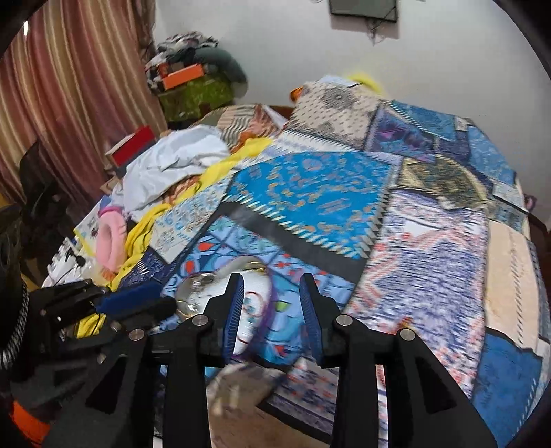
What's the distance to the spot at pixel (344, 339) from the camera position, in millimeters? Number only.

69

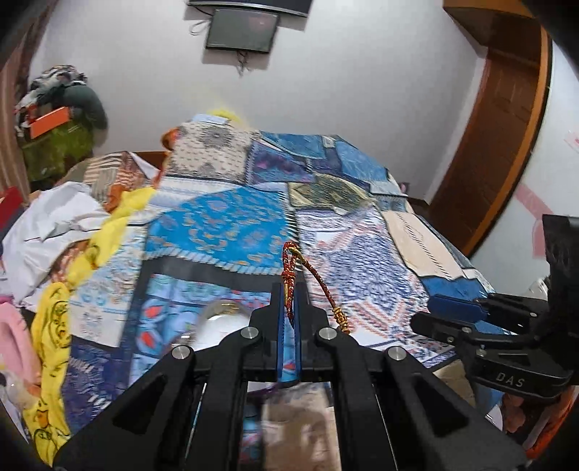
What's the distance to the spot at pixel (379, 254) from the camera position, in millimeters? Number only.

288

